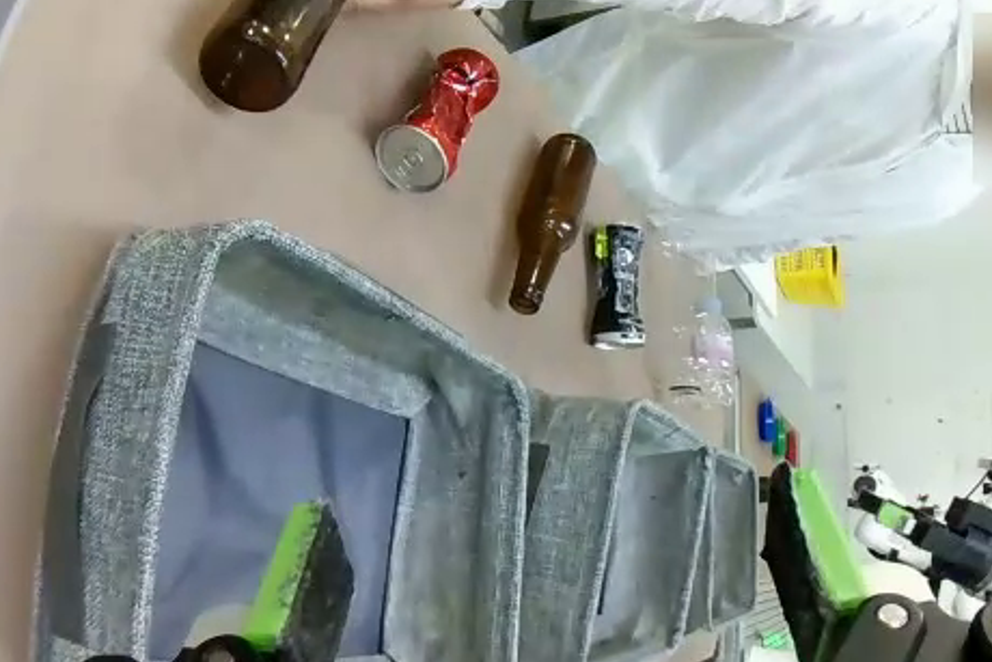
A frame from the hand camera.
The brown bottle at pixel [557, 188] has a width of 55 millimeters.
Going straight from the brown bottle at pixel [557, 188] to the red can at pixel [415, 152] covers 203 millimeters.
Between the red can at pixel [415, 152] and the black can at pixel [615, 244], the one more in the foreground is the red can.
In camera coordinates, the brown bottle at pixel [557, 188] has a depth of 672 millimeters.
